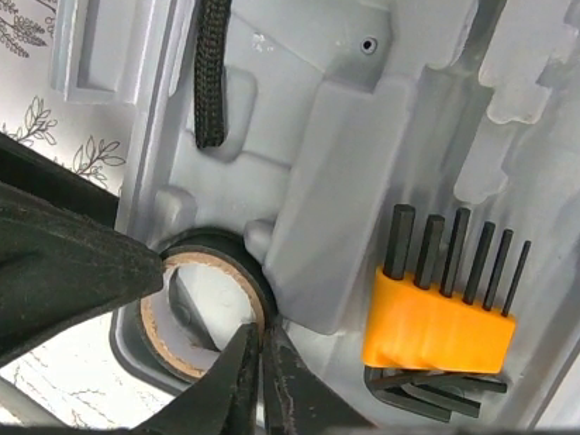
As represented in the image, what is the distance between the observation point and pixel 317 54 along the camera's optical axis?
13.7 cm

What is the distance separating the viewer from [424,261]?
0.14 metres

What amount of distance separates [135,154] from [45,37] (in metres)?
0.06

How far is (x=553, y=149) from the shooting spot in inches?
5.05

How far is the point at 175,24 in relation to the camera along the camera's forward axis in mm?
135

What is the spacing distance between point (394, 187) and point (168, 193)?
0.203ft

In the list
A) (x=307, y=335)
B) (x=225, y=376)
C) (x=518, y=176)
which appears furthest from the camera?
(x=307, y=335)

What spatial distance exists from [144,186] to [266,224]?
3.5 centimetres

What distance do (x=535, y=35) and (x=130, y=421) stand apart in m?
0.18

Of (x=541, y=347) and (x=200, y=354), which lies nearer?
(x=541, y=347)

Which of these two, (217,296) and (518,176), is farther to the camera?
(217,296)

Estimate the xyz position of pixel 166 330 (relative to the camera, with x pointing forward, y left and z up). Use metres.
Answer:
(0.158, 0.036, -0.033)

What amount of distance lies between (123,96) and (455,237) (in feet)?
0.29

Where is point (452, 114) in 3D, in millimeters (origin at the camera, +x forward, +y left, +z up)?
(128, -36, 23)

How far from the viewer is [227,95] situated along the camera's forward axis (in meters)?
0.15

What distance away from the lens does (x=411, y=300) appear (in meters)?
0.14

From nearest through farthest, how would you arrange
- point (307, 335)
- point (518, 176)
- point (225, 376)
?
point (225, 376) < point (518, 176) < point (307, 335)

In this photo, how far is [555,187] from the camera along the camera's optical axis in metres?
0.13

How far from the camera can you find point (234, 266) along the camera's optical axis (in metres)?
0.14

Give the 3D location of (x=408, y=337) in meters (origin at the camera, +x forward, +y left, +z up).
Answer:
(0.143, -0.031, -0.031)

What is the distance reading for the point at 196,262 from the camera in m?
0.15
